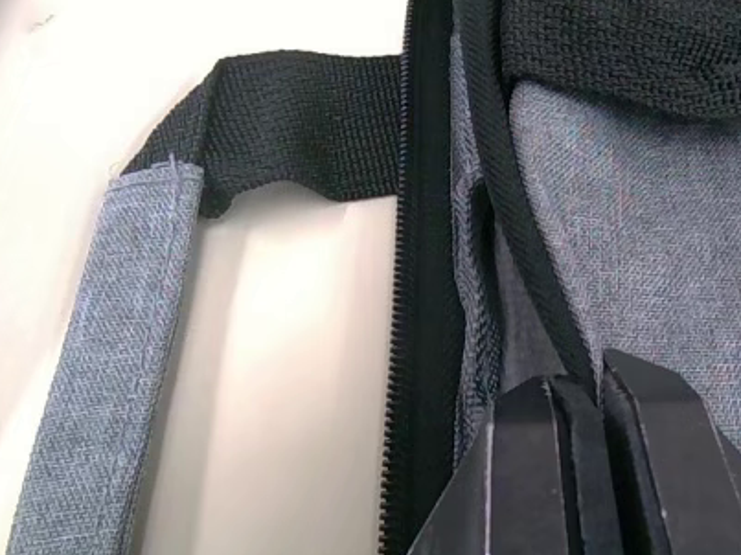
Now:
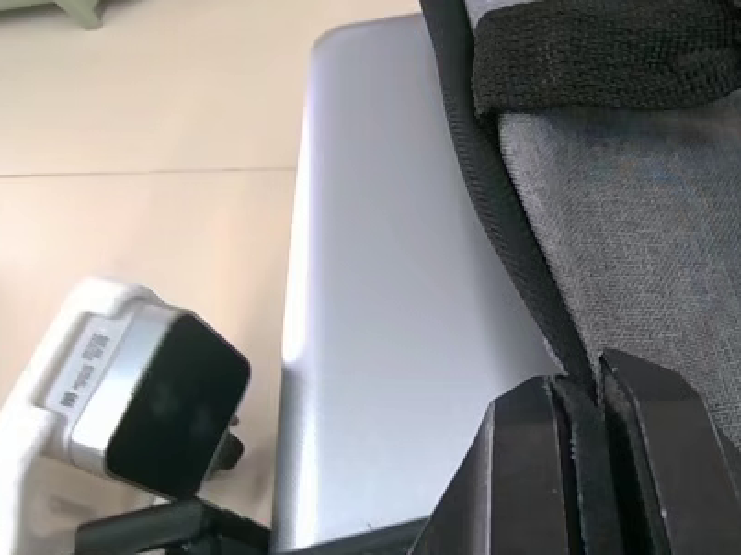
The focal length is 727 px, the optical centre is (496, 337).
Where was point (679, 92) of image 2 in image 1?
moved
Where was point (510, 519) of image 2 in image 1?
on the gripper
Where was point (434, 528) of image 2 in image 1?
on the gripper
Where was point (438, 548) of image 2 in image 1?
on the gripper
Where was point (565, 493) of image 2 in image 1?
on the gripper
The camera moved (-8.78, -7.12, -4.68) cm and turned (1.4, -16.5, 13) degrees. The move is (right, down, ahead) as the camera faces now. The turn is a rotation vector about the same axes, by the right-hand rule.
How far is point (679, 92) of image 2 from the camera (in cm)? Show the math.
Match in image 1: it moved, so can't triangulate
Estimated depth ≈ 12.8 cm
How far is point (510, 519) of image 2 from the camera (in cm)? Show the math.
Match in image 1: it moves with the camera, so can't triangulate
Estimated depth ≈ 6.3 cm
